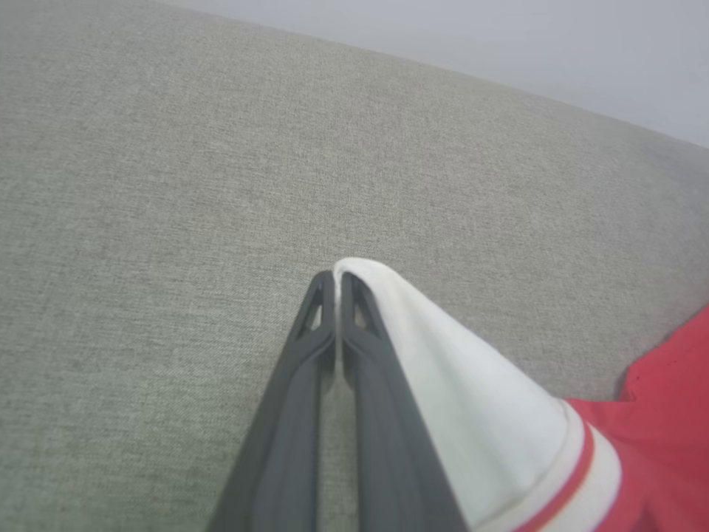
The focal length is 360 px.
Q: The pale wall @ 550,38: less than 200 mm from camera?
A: nope
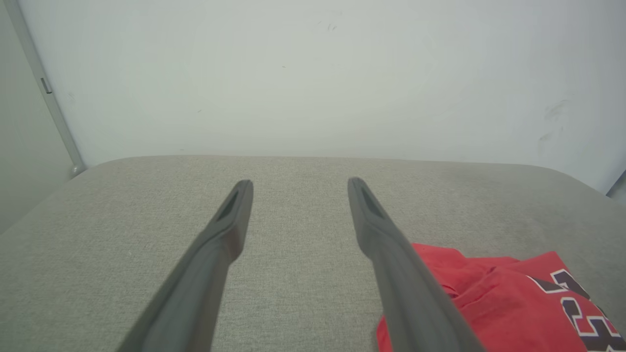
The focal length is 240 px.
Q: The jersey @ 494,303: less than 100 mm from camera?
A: nope
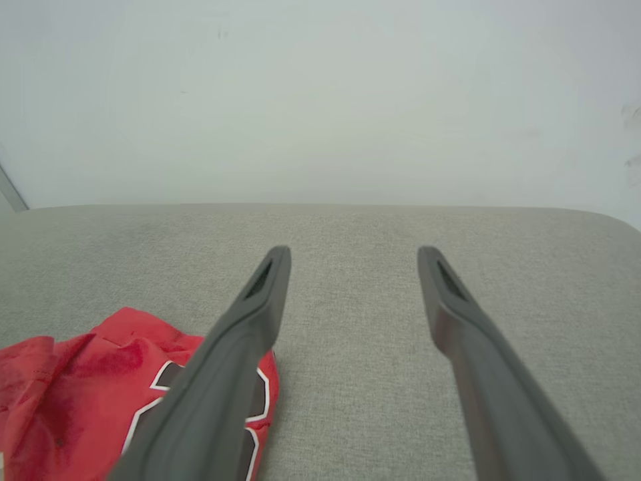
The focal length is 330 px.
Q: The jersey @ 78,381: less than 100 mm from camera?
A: nope
